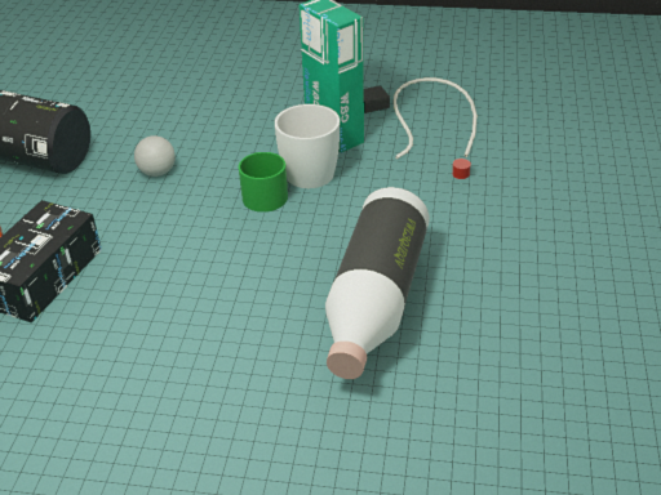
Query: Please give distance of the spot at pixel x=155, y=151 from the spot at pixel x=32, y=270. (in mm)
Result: 209 millimeters
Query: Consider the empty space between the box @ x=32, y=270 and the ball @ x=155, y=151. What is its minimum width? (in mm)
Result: 111 millimeters
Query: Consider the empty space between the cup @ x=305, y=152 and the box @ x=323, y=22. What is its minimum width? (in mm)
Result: 17 millimeters
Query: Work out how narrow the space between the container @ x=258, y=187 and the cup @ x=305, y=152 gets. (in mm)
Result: 5 millimeters
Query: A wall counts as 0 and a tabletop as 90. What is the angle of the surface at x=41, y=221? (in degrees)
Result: 90°
